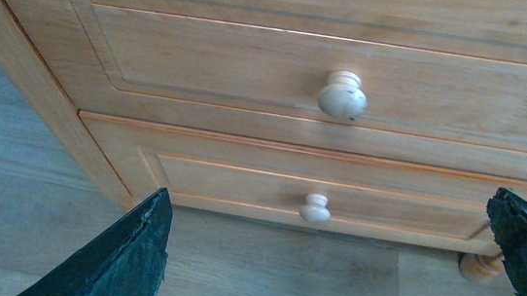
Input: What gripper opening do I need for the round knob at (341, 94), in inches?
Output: 0.9 inches
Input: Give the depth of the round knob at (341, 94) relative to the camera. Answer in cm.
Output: 19.5 centimetres
